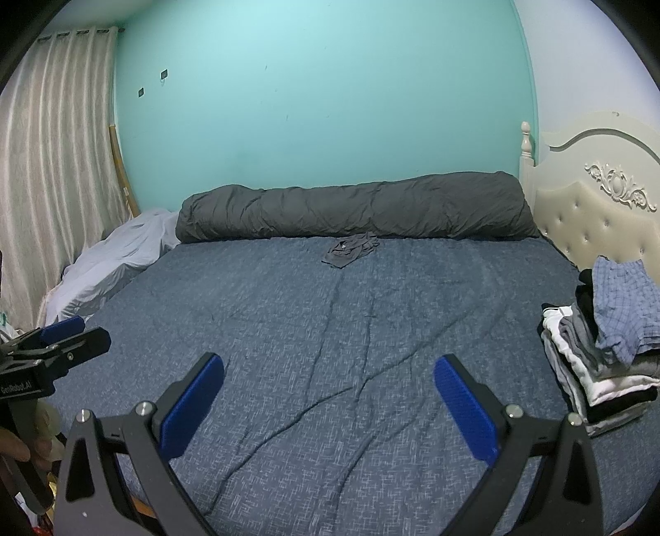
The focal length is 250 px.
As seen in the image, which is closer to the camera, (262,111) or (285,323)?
(285,323)

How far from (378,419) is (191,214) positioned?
4.171 ft

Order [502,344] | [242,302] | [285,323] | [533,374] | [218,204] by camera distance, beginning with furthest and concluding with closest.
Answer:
[218,204] → [242,302] → [285,323] → [502,344] → [533,374]

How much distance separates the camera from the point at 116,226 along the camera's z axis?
1479 mm

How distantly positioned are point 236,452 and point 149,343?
1.531 ft

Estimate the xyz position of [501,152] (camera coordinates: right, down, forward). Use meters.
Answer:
(0.909, -0.700, 0.990)

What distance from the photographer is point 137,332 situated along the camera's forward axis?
2.163 feet

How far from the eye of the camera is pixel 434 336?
0.580m

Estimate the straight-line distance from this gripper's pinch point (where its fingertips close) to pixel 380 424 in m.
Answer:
0.378

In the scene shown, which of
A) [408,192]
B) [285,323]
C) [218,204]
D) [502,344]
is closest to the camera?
[502,344]

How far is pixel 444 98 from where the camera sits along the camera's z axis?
92.7 cm

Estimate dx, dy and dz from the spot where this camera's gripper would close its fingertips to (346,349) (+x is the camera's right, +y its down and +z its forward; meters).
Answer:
(0.037, 0.117, 0.455)

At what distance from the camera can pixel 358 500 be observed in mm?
291

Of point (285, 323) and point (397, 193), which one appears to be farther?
point (397, 193)

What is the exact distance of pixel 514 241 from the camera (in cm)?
89.6

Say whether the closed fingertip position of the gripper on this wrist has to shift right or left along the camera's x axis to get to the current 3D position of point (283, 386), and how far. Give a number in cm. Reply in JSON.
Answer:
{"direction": "left", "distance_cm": 10.2}

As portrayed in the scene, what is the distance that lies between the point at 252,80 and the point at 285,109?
11.63 inches

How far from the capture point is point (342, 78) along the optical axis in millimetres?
978

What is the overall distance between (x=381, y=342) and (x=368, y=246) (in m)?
0.515

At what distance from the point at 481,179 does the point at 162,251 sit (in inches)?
64.79

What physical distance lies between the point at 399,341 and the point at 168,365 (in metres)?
0.598

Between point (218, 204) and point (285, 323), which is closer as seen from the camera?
point (285, 323)

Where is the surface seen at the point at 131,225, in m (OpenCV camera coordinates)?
(-1.331, -0.393, 1.284)

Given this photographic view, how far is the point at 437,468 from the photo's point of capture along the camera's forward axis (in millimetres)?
316

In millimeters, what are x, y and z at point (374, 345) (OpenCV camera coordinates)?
(104, 145, 584)

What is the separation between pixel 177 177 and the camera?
4.674 feet

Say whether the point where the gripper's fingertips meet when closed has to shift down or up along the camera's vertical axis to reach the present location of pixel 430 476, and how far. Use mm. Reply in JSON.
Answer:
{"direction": "down", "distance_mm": 279}
